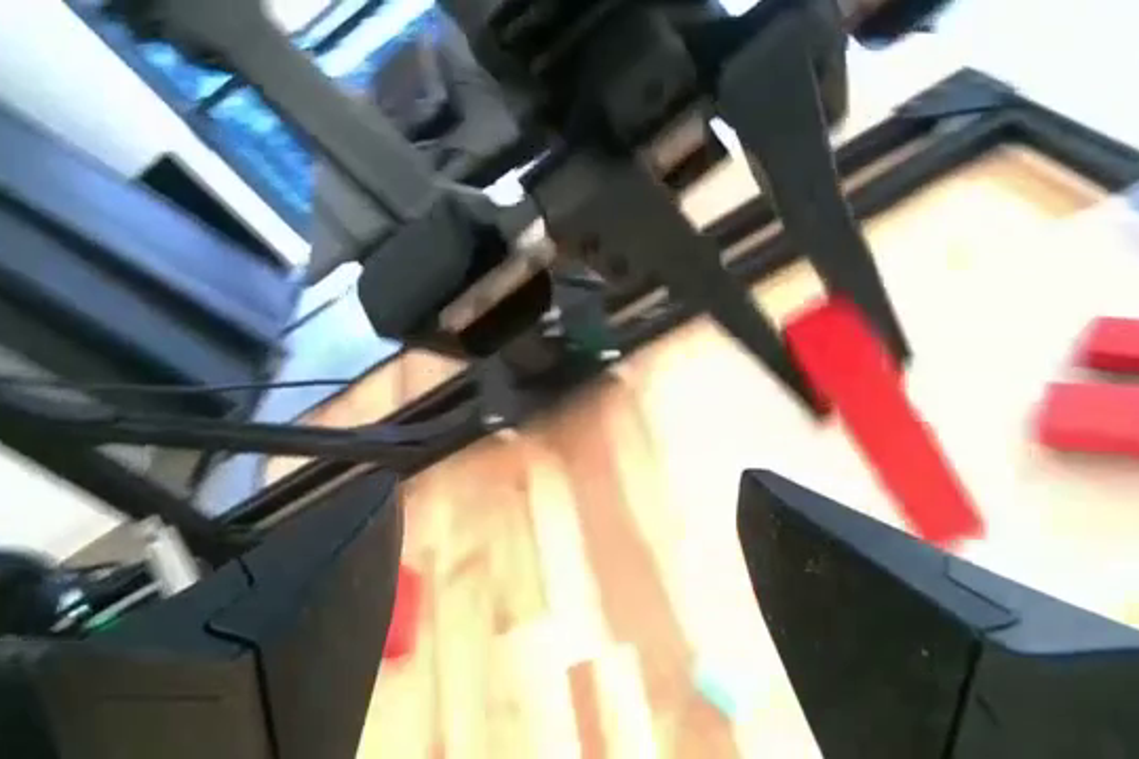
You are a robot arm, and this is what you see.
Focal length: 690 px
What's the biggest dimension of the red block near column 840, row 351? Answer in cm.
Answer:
At its longest, the red block near column 840, row 351 measures roughly 6.6 cm.
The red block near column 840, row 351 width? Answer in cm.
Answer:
To fit around the red block near column 840, row 351, the fingers should spread 1.4 cm.
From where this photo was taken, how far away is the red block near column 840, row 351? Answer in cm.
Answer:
The distance between the lens and the red block near column 840, row 351 is 15.6 cm.
